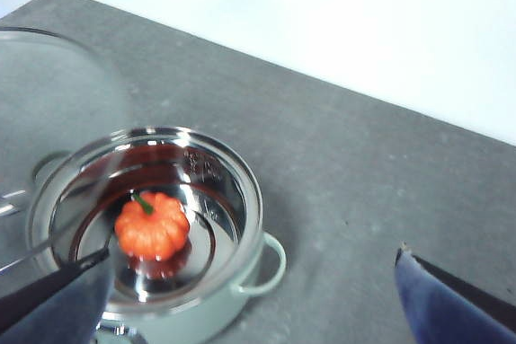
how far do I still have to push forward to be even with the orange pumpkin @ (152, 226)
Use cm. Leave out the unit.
28.3
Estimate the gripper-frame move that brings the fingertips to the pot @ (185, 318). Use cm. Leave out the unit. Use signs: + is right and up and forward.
(-6.4, -18.3, +19.0)
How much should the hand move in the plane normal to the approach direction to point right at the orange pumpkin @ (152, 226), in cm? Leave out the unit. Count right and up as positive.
(-11.3, -13.6)
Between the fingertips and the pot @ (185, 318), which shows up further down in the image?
the pot @ (185, 318)
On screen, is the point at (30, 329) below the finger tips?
yes
